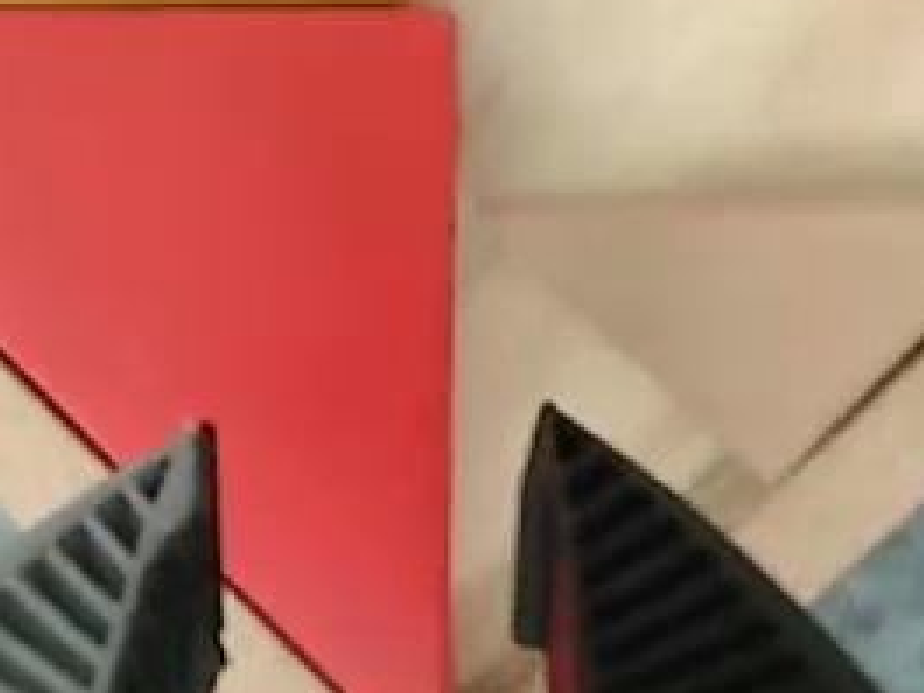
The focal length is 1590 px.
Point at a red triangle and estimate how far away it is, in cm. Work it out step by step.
Position in the image: (190, 208)
Opposite edges: (52, 402), (438, 16)
Size in pixels = √((438 − 52)² + (402 − 16)²) = 546 px
Actual size ≈ 4.7 cm
Depth = focal length × actual size ÷ size in pixels = 1590 × 4.7 ÷ 546 = 13.7 cm
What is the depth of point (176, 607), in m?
0.108
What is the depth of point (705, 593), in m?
0.102
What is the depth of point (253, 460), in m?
0.138
